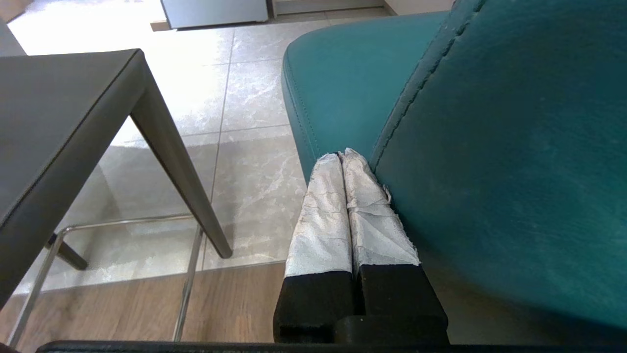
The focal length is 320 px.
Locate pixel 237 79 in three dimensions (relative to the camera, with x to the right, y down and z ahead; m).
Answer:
(-0.381, -0.502, 1.584)

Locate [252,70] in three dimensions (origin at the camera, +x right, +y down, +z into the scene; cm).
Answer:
(-32.0, -56.2, 163.8)

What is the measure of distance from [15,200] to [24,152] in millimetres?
62

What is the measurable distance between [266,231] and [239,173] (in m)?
0.275

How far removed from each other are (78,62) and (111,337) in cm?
63.9

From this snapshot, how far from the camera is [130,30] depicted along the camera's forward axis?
208.7 centimetres

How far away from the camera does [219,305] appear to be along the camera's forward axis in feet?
2.600

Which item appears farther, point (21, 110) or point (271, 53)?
point (271, 53)

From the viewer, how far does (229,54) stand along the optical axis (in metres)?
1.785

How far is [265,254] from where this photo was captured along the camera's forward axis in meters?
0.889

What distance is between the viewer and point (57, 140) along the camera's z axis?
0.312m

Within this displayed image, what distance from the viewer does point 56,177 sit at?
11.42 inches

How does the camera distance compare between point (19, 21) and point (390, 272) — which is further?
point (19, 21)

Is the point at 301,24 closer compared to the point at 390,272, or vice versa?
the point at 390,272

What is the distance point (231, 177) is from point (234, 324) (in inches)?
19.71

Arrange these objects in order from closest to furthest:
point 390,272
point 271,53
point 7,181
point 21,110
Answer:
1. point 390,272
2. point 7,181
3. point 21,110
4. point 271,53

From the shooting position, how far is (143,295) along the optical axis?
0.809 meters

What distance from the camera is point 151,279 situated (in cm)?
83.6

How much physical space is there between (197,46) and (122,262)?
4.710ft

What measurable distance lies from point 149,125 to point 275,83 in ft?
3.668

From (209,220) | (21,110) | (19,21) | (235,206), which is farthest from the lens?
(19,21)

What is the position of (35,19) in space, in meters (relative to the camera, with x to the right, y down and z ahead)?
(-2.042, -1.173, 2.307)

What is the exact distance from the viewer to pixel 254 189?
106.1 centimetres
